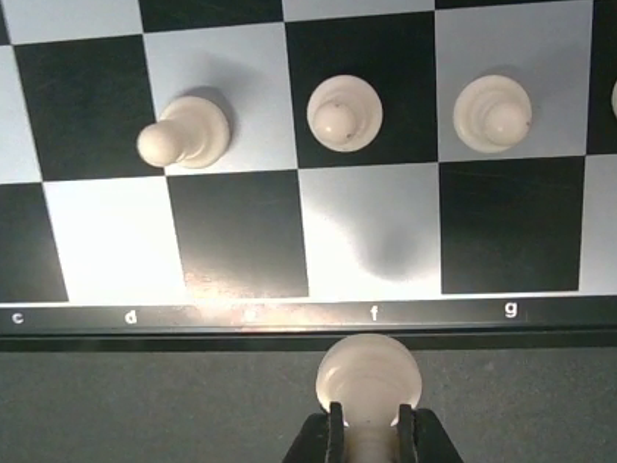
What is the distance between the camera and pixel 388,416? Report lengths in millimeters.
98 millimeters
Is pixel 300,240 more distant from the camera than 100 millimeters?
Yep
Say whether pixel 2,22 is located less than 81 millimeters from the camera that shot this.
Nope
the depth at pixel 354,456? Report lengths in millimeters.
90 millimeters
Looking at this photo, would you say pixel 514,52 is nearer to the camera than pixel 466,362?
Yep
